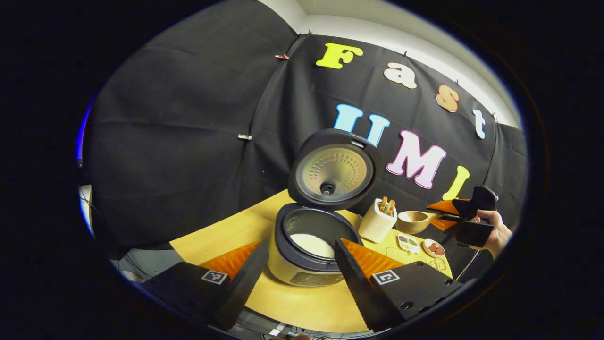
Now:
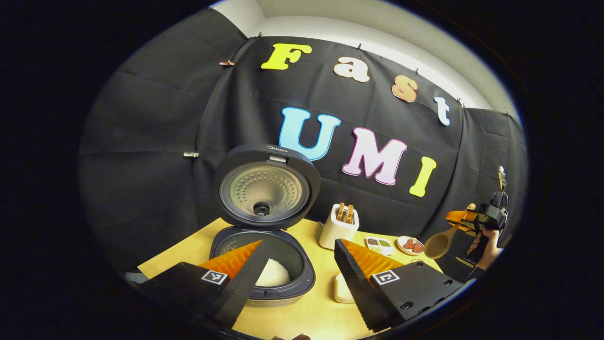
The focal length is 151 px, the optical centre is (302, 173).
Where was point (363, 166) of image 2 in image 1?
[405, 167]
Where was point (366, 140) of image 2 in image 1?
[411, 143]
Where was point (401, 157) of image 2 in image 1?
[440, 164]
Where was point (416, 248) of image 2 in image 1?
[438, 251]
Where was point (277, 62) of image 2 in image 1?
[331, 60]
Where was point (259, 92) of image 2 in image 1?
[315, 87]
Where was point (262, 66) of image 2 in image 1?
[317, 63]
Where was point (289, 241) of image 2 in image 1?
[343, 221]
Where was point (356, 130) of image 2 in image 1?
[403, 133]
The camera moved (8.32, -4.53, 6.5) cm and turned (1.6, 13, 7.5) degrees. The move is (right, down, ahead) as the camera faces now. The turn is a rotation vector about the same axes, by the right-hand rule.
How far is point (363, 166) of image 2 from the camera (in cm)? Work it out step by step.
In image 1: (405, 167)
Lens distortion: too large to triangulate
Depth ≈ 80.9 cm
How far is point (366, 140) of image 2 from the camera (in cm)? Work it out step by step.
In image 1: (411, 143)
Lens distortion: too large to triangulate
Depth ≈ 78.5 cm
